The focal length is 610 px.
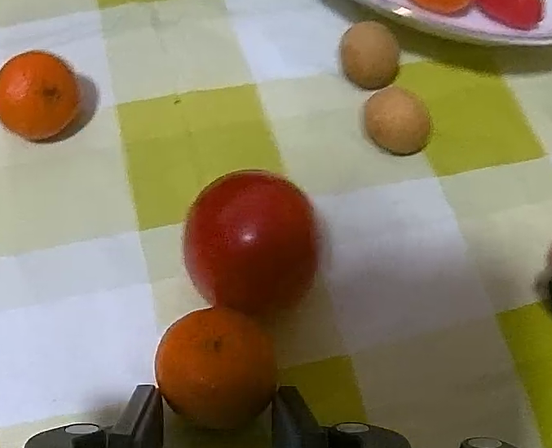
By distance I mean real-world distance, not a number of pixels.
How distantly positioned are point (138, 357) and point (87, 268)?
0.035m

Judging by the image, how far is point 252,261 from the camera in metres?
0.157

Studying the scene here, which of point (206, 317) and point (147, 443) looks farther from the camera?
point (206, 317)

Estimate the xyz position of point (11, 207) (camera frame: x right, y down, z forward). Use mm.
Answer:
(-91, -7, 198)

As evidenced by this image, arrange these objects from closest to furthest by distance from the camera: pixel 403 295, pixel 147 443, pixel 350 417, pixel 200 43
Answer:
pixel 147 443, pixel 350 417, pixel 403 295, pixel 200 43

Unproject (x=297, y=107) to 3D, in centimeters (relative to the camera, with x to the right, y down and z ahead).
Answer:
(0.8, -4.5, 23.3)

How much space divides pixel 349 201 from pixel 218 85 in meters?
0.069

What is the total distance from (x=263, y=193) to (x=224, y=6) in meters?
0.130

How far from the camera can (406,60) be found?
0.252 metres

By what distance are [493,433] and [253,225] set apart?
104mm

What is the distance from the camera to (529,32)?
0.252 metres

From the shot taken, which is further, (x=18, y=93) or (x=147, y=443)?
(x=18, y=93)

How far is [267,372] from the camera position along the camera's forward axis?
0.149m

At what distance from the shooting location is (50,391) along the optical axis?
0.169 meters

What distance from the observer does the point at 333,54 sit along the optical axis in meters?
0.248

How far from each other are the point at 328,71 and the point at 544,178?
0.098 m

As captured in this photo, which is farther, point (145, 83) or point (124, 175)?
point (145, 83)

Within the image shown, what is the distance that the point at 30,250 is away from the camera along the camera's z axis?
7.51 inches

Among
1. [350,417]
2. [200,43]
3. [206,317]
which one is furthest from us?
[200,43]

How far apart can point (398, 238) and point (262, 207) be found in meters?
0.069

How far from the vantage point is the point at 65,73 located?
0.201 m

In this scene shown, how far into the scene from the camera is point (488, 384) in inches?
7.40

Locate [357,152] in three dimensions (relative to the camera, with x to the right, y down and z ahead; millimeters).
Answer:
(30, -27, 226)
